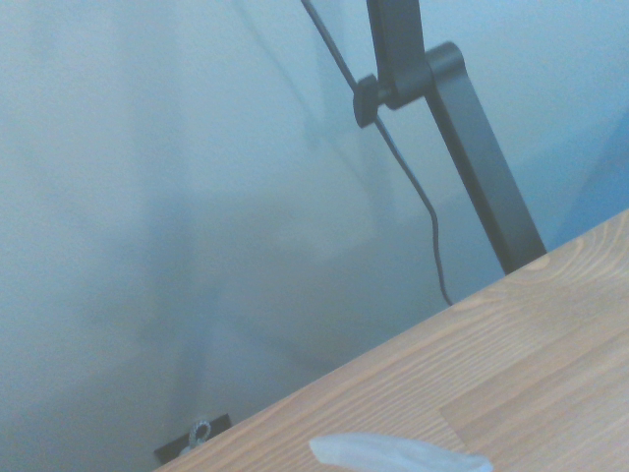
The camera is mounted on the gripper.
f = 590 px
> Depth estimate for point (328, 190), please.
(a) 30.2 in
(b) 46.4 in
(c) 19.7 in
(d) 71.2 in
(a)
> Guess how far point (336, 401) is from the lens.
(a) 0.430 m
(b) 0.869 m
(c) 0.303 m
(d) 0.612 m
(c)
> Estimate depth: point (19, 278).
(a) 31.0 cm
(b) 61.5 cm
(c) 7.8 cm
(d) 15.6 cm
(b)
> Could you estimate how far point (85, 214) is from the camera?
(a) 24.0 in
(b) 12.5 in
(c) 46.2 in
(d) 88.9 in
(a)
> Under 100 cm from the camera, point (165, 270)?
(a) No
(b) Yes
(b)
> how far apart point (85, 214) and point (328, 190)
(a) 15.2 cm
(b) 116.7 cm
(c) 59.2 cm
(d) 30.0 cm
(d)
